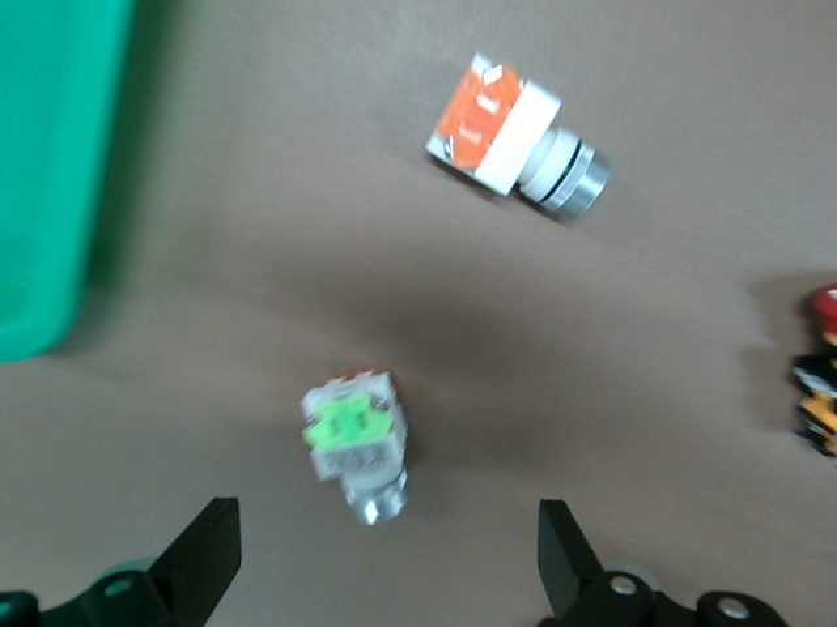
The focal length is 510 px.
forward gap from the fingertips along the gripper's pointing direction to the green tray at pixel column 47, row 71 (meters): 0.041
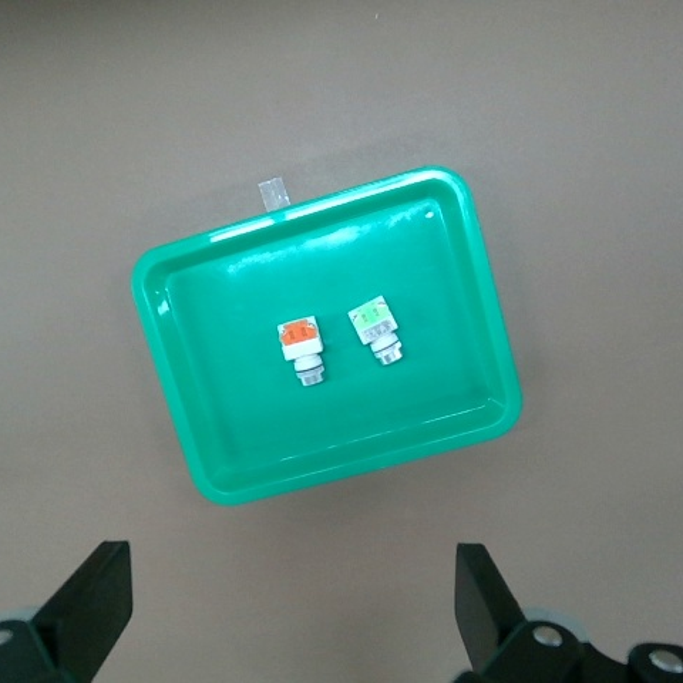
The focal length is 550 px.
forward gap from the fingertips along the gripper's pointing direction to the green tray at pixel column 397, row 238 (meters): 0.384
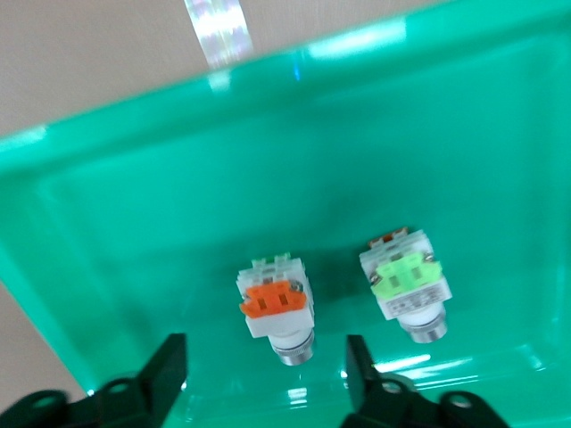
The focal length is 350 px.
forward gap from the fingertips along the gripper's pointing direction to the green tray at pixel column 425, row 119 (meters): 0.016
